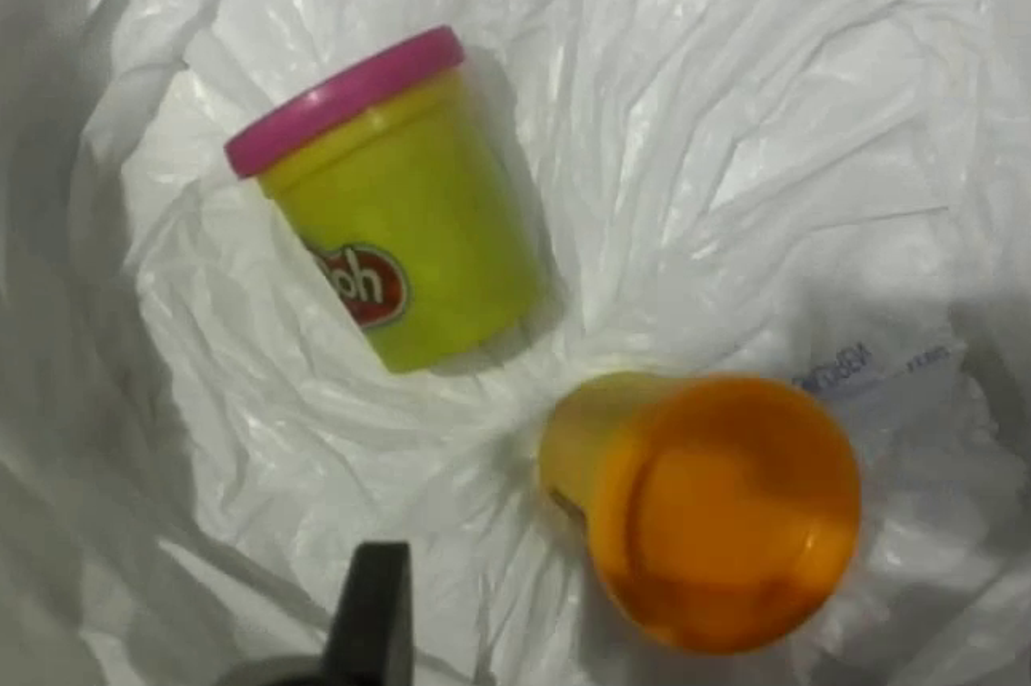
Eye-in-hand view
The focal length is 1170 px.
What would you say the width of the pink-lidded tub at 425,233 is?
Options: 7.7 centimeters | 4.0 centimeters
4.0 centimeters
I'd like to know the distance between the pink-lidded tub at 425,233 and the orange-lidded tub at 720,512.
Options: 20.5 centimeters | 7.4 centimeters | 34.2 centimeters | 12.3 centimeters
7.4 centimeters
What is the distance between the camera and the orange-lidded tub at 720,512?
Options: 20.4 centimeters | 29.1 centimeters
20.4 centimeters
